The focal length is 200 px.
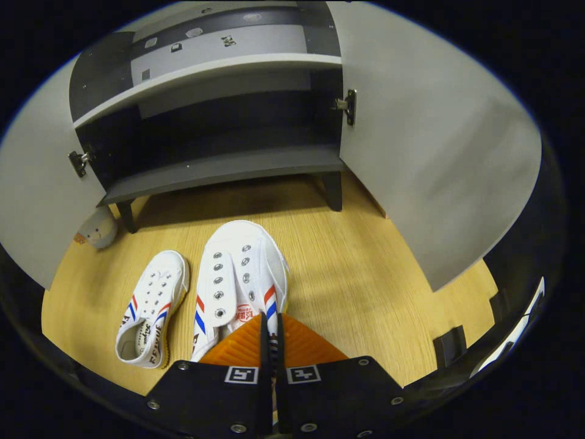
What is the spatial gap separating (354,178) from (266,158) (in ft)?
0.89

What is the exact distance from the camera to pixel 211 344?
0.10 meters

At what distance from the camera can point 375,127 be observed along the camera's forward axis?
0.18m

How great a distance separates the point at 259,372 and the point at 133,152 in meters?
0.56

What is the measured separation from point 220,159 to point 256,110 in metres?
0.26

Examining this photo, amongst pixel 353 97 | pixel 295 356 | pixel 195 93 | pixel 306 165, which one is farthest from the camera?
pixel 195 93

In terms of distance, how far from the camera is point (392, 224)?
1.174 feet

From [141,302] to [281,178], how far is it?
0.42m

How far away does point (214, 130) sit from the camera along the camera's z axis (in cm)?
45.7

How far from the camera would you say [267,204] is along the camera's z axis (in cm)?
39.8

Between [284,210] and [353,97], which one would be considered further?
[284,210]

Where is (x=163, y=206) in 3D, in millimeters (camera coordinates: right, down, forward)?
(-308, -38, 394)

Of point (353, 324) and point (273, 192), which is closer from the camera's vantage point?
point (353, 324)

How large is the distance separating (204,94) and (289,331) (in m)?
0.58

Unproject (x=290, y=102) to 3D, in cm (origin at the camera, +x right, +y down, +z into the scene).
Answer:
(0.7, -36.4, 44.4)

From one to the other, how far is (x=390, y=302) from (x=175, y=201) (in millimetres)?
497

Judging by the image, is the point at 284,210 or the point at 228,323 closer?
the point at 228,323

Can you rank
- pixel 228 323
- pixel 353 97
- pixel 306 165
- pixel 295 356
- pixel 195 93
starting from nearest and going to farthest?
pixel 295 356 < pixel 228 323 < pixel 353 97 < pixel 306 165 < pixel 195 93

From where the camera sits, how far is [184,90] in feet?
1.18

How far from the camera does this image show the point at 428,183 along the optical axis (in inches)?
5.14

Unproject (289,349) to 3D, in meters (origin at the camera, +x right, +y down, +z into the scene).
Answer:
(0.001, 0.081, 0.086)

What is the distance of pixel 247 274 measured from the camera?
148 mm

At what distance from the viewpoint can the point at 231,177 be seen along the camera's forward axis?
271mm
